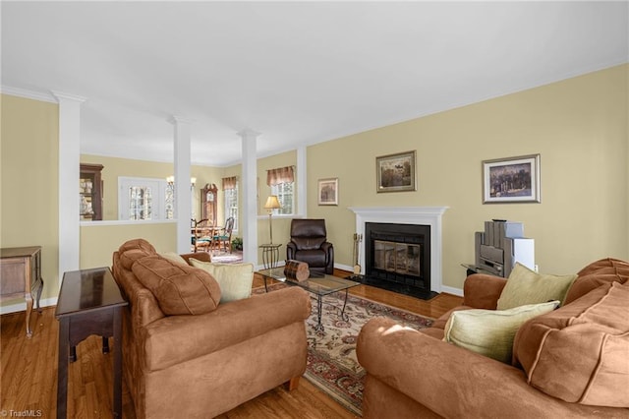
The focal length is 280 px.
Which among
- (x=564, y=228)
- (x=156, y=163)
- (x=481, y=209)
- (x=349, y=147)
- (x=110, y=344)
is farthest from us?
(x=156, y=163)

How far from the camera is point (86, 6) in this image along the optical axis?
6.40 ft

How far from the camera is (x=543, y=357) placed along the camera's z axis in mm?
816

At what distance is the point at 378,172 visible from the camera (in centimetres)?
467

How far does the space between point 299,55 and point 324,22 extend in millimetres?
500

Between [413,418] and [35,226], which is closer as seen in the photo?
[413,418]

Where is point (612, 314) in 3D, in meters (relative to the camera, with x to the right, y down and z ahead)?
(0.96, 0.34, 0.92)

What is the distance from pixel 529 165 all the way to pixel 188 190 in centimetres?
449

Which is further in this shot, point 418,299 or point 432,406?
point 418,299

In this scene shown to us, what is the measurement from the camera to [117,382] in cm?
154

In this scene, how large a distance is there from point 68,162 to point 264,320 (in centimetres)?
353

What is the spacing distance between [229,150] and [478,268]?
564 centimetres

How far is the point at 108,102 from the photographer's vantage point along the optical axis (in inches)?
145

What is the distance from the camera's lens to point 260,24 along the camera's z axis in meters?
2.15

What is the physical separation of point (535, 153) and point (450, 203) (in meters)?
1.06

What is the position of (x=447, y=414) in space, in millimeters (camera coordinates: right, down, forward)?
(457, 703, 973)

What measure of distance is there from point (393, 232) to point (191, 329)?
3671mm

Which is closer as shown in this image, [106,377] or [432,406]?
[432,406]

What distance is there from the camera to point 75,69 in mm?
2811

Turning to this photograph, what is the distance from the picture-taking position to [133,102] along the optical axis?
366 cm

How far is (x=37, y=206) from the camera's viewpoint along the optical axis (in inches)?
133

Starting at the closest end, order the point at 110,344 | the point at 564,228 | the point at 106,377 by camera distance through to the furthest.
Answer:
the point at 106,377, the point at 110,344, the point at 564,228

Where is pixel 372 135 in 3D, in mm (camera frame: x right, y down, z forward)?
(980, -1244, 4758)
